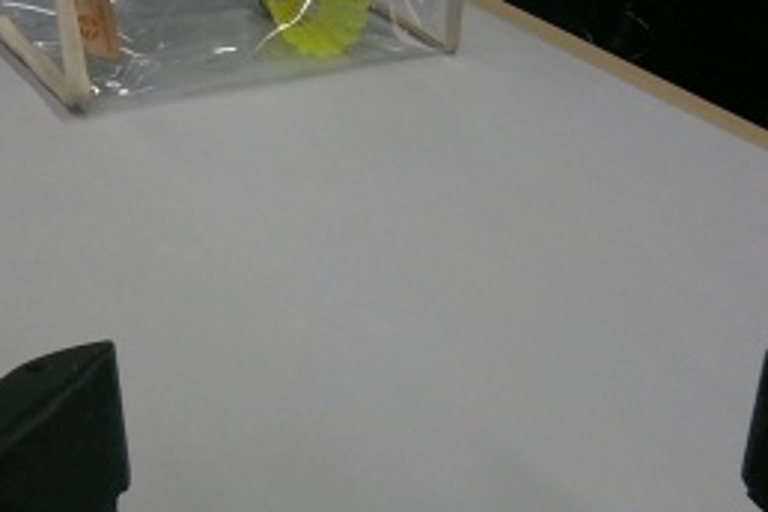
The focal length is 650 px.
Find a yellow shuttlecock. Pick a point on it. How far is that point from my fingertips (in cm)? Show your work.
Where the fingertips would meet: pixel (431, 364), depth ≈ 11.2 cm
Yellow shuttlecock: pixel (317, 1), depth ≈ 38.8 cm
Ahead = object depth − fingertip depth = 38.8 − 11.2 = 27.6 cm
Right of the fingertips ≈ -4.7 cm
Down from the fingertips ≈ -20.2 cm
Straight-line distance = √(ahead² + right² + down²) = √(27.6² + (-4.7)² + (-20.2)²) = 34.5 cm
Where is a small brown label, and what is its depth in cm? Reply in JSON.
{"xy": [99, 25], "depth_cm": 30.7}
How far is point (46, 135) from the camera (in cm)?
28.0
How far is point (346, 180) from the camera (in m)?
0.29
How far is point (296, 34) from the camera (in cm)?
38.3
